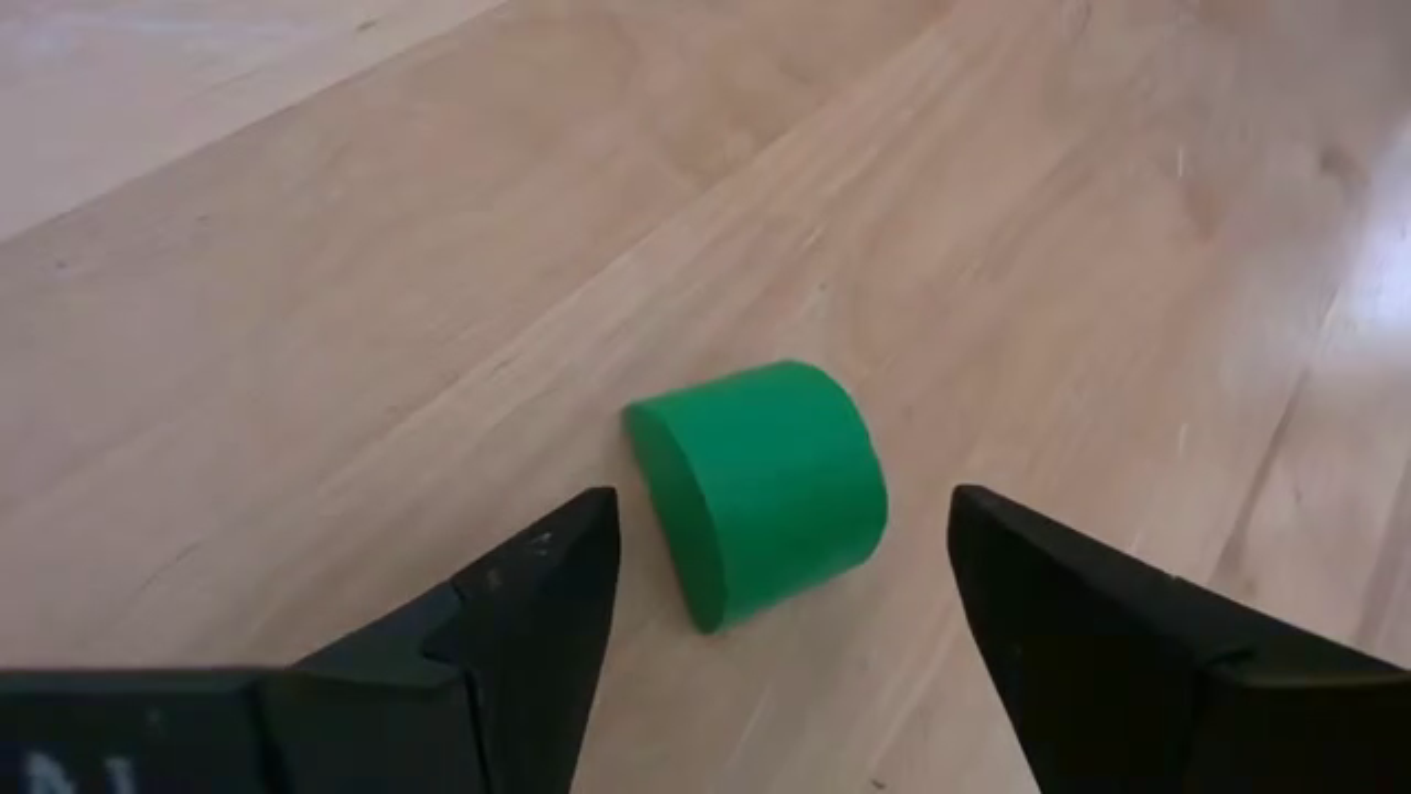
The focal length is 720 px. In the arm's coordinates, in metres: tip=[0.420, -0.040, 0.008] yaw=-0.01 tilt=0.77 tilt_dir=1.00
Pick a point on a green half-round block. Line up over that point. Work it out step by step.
Green half-round block: pixel (759, 490)
Spot straight below the gripper: (777, 528)
Gap right in the picture ~ -0.008 m
Gap up in the picture ~ 0.004 m
Picture right, in the arm's axes = (cos(yaw), sin(yaw)) = (cos(-0.01), sin(-0.01)) = (1.000, -0.010)
Picture up, in the arm's axes = (-sin(yaw), cos(yaw)) = (0.010, 1.000)
Move = gap right * picture right + gap up * picture up = -0.008 * (1.000, -0.010) + 0.004 * (0.010, 1.000) = (-0.008, 0.004) m
Target = tip + move = (0.420, -0.040) + (-0.008, 0.004) = (0.412, -0.036) m
Length of the move = sqrt((-0.008)**2 + 0.004**2) = 0.009 m
Already lined up (within 0.02 m)? 0.009 < 0.02, so yes
